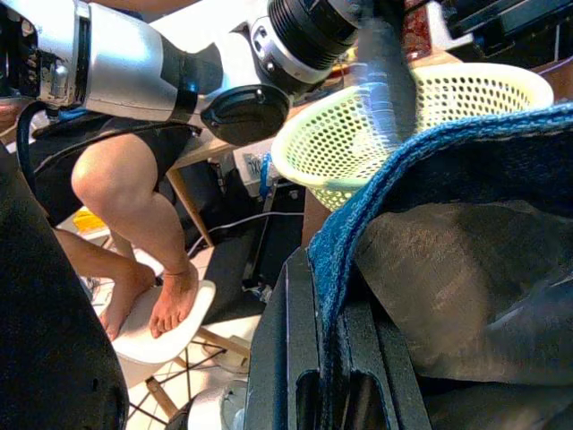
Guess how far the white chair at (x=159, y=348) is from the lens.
It's about 89.6 centimetres away.
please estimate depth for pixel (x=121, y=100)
That's 24.6 centimetres.
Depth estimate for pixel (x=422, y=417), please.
6.0 centimetres or so.
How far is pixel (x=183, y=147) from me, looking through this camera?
Close to 91.1 centimetres.
